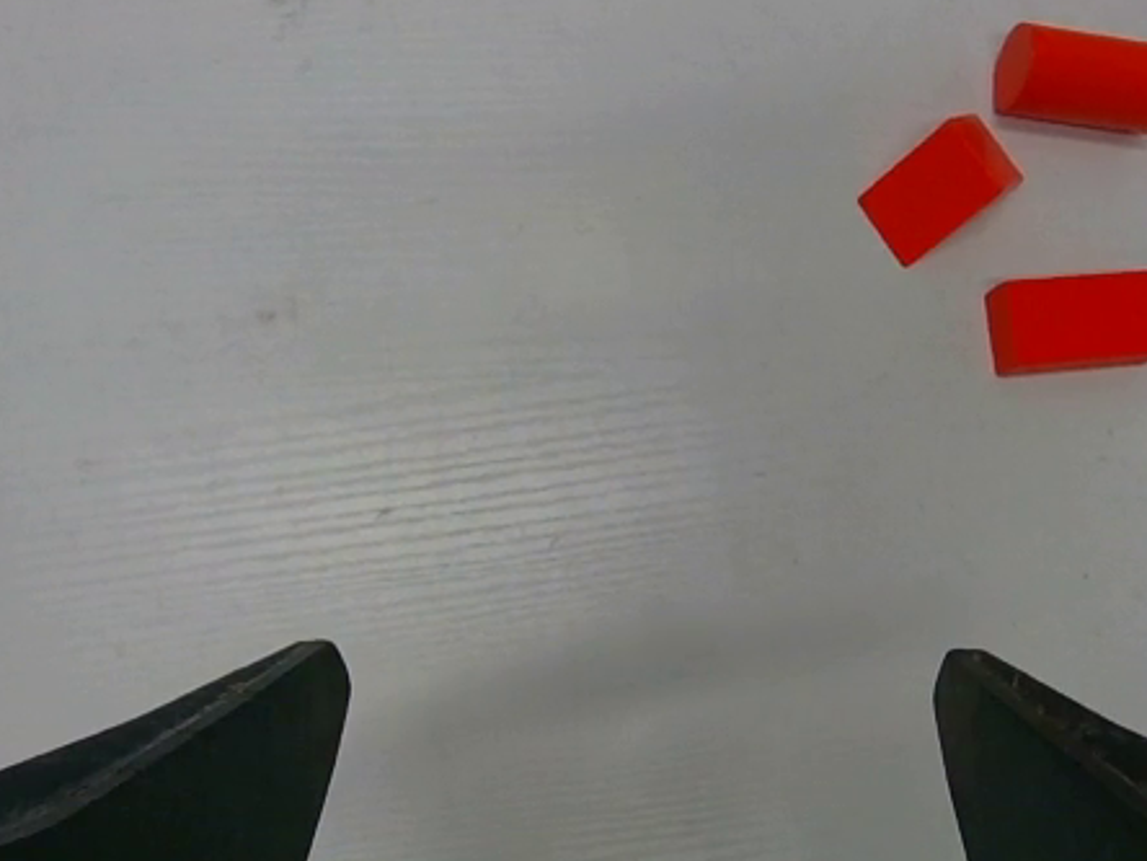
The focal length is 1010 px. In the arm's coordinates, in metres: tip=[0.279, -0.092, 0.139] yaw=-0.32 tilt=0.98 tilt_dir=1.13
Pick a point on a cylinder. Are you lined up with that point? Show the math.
Cylinder: pixel (1081, 78)
Going straight down, the gripper lands at: (574, 658)
Gap right in the picture ≈ 0.137 m
Gap up in the picture ≈ 0.163 m
Picture right, in the arm's axes = (cos(yaw), sin(yaw)) = (cos(-0.32), sin(-0.32)) = (0.949, -0.315)
Picture up, in the arm's axes = (-sin(yaw), cos(yaw)) = (0.315, 0.949)
Move = gap right × picture right + gap up × picture up = 0.137 × (0.949, -0.315) + 0.163 × (0.315, 0.949) = (0.181, 0.112) m
New position = tip + move = (0.279, -0.092) + (0.181, 0.112) = (0.460, 0.020) m
Length of the move = √(0.181² + 0.112²) = 0.213 m
Lined up (within 0.02 m)? 0.213 ≥ 0.02, so no
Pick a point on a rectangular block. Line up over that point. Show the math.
Rectangular block: pixel (1063, 319)
Going straight down, the gripper lands at: (574, 658)
Gap right in the picture ≈ 0.136 m
Gap up in the picture ≈ 0.097 m
Picture right, in the arm's axes = (cos(yaw), sin(yaw)) = (cos(-0.32), sin(-0.32)) = (0.949, -0.315)
Picture up, in the arm's axes = (-sin(yaw), cos(yaw)) = (0.315, 0.949)
Move = gap right × picture right + gap up × picture up = 0.136 × (0.949, -0.315) + 0.097 × (0.315, 0.949) = (0.160, 0.049) m
New position = tip + move = (0.279, -0.092) + (0.160, 0.049) = (0.439, -0.043) m
Length of the move = √(0.160² + 0.049²) = 0.167 m
Lined up already (within 0.02 m)? 0.167 ≥ 0.02, so no
